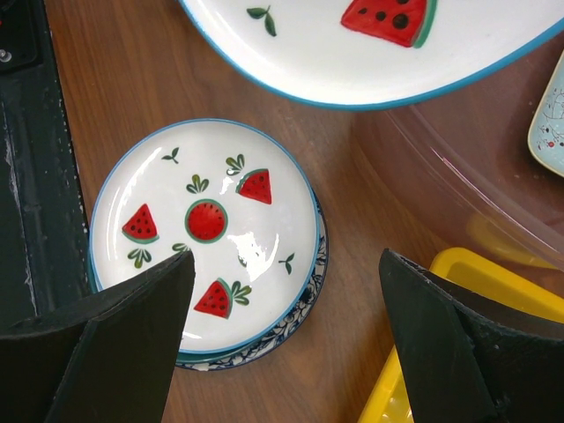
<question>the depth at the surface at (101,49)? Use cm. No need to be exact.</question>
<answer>Looking through the camera, the surface at (101,49) is about 40cm away.</answer>
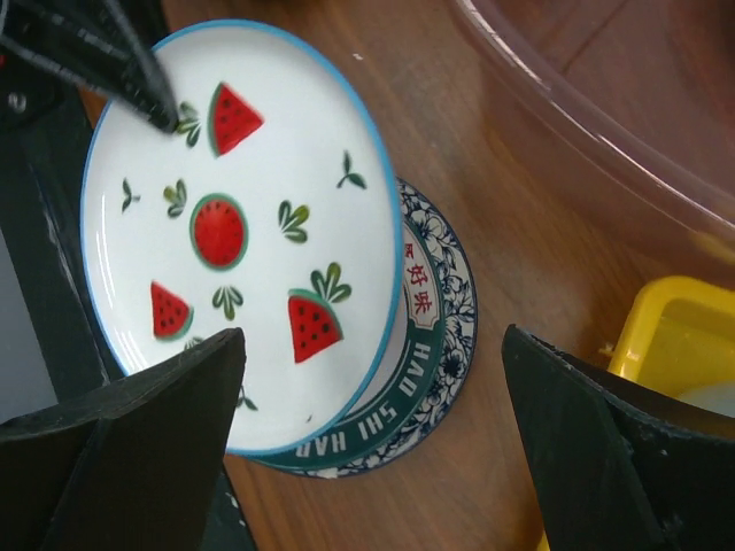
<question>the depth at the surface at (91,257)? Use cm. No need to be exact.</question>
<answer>Looking through the camera, the surface at (91,257) is about 26cm away.</answer>
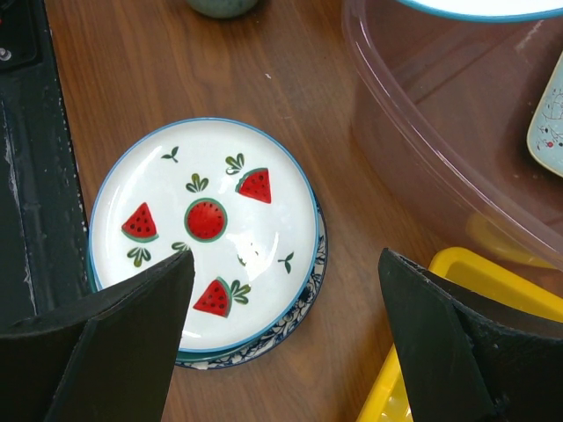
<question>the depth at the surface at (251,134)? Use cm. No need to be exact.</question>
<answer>Looking through the camera, the surface at (251,134) is about 31cm away.</answer>
